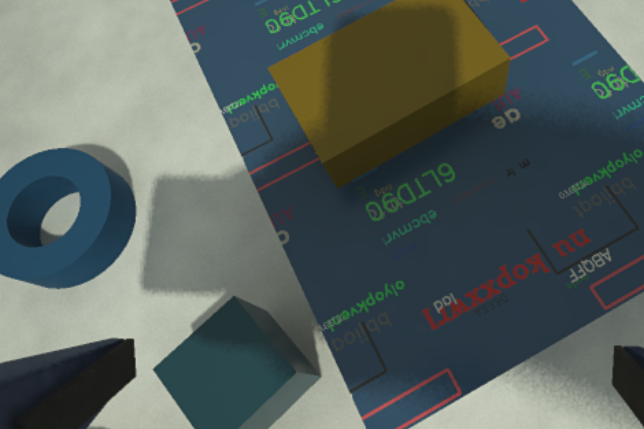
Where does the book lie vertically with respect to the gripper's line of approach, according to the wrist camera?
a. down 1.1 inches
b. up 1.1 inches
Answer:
b.
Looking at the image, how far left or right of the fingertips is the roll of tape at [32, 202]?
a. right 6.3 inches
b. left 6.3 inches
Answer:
b.
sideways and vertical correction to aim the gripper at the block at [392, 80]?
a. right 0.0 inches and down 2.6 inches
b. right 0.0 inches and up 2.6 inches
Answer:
b.
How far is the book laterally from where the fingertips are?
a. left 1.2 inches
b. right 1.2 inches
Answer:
b.
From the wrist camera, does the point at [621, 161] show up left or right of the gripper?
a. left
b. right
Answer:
b.
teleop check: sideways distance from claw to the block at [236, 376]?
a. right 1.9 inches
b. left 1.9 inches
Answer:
b.
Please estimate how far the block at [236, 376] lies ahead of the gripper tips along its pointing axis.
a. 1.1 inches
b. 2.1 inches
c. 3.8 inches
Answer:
b.
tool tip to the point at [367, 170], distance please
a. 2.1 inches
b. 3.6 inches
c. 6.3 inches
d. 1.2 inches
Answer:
b.
